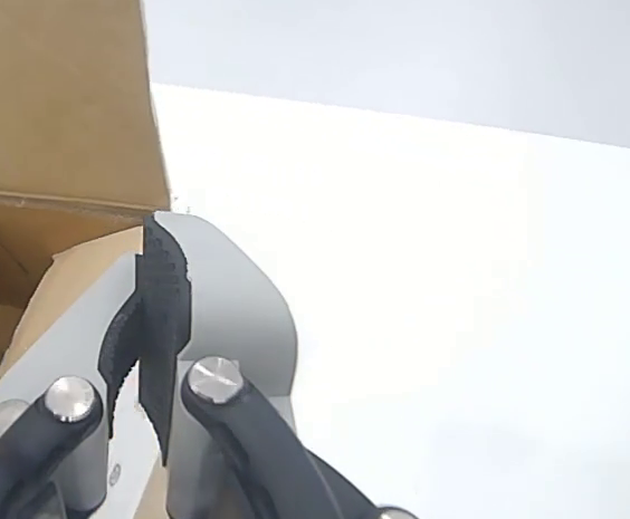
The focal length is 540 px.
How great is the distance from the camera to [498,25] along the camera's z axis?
5.109 ft

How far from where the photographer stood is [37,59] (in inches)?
9.36

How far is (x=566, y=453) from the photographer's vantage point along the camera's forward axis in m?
0.352

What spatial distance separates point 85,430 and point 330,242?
37.4 cm

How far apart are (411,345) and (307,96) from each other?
1.181m

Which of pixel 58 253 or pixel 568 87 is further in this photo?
pixel 568 87

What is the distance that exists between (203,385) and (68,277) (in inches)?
9.62

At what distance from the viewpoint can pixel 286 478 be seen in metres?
0.075

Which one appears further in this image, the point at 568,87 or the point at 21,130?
the point at 568,87

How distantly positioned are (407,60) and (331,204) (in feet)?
3.829

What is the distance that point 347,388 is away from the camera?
38.0 centimetres

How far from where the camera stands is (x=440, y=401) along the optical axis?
0.373m

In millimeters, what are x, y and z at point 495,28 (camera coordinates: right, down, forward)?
(455, -600, 1552)

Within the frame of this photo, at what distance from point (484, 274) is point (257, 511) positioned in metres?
0.367

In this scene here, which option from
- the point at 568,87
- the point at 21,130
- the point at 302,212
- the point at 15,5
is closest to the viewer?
the point at 15,5

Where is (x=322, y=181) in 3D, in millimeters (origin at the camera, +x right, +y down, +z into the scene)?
(2, -66, 482)

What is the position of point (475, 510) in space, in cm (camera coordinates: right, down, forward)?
(8.8, 14.4, 33.6)

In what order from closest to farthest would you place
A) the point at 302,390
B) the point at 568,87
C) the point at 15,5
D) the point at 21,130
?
1. the point at 15,5
2. the point at 21,130
3. the point at 302,390
4. the point at 568,87

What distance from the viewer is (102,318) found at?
0.100 metres

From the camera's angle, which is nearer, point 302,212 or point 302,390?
point 302,390

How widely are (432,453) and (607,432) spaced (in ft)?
0.322

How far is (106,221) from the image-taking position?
28.1 centimetres

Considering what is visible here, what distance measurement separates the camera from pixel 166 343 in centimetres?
10.3
